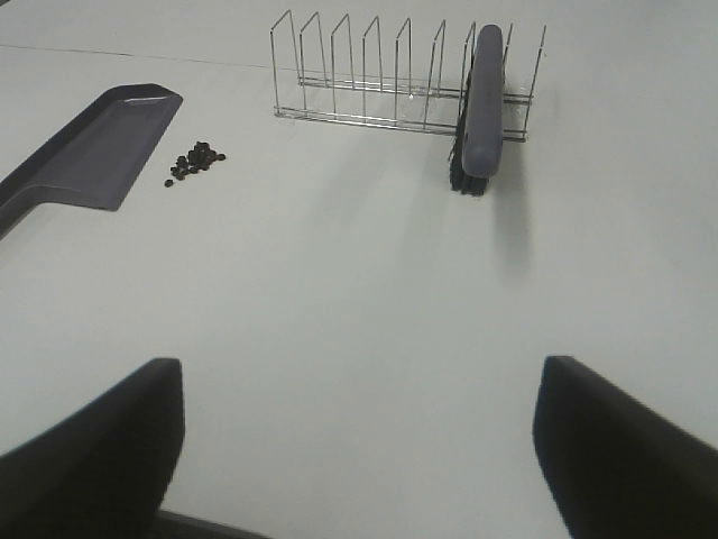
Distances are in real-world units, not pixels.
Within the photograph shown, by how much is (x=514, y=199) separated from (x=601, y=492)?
1.587 feet

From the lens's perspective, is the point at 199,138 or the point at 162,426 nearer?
the point at 162,426

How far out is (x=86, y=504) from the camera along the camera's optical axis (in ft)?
0.26

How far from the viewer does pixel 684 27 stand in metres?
0.81

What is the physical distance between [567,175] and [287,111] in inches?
12.90

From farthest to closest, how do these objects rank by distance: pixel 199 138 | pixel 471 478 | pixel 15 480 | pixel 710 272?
pixel 199 138, pixel 710 272, pixel 471 478, pixel 15 480

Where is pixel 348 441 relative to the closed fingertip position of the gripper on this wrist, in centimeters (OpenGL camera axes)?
(-0.8, -9.8, -26.0)

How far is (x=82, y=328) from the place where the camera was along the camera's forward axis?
0.45m

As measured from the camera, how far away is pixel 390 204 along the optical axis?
1.819 feet

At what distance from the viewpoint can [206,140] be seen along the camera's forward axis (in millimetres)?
638

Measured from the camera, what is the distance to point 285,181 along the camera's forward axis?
1.918ft

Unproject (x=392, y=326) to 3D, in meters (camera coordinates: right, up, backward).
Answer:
(0.026, -0.061, -0.447)

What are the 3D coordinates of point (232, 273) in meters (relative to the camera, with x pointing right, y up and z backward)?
(-0.111, -0.020, -0.492)

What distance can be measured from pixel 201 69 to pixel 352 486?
0.60 m

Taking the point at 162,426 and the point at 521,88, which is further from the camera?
the point at 521,88

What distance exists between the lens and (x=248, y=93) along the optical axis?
2.337ft

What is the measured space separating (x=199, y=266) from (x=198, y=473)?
18.8cm

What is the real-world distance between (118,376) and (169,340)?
4.4 cm

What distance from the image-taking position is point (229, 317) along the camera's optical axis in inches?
18.02

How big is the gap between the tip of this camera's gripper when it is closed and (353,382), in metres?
0.30

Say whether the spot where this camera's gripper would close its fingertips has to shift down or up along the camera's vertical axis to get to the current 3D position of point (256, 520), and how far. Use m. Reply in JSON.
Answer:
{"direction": "down", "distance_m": 0.134}

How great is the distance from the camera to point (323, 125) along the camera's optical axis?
660 mm

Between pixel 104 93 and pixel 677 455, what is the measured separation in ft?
2.40

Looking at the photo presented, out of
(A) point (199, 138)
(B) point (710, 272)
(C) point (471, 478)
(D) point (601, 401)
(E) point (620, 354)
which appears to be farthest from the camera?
(A) point (199, 138)

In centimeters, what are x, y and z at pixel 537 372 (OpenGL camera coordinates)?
(13.1, -9.0, -41.5)

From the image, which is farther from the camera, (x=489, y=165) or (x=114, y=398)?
(x=489, y=165)

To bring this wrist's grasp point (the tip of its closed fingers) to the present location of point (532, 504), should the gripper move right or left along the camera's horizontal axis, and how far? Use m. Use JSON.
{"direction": "right", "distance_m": 0.106}
